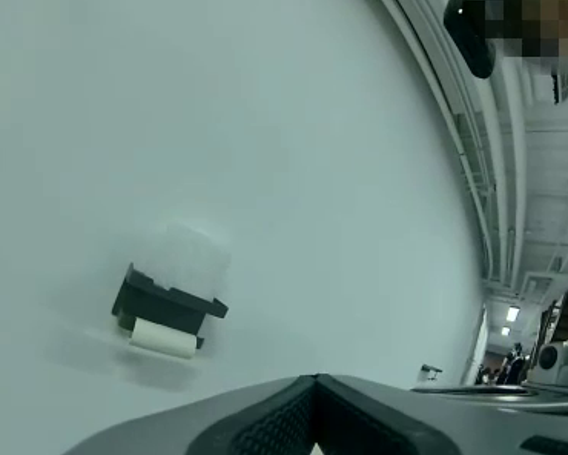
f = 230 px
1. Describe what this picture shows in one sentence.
A wrist or gripper camera looks across a large pale surface at a dark holder with a white roll, with pipes and lights of an indoor space visible at the right.
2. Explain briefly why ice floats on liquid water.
Ice is less dense than liquid water because water expands as it freezes.
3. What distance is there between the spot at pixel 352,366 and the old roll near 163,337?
27.2 in
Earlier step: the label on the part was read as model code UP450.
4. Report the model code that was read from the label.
UP450
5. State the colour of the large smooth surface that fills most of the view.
Pale bluish white
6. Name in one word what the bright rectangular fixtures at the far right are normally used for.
Lighting
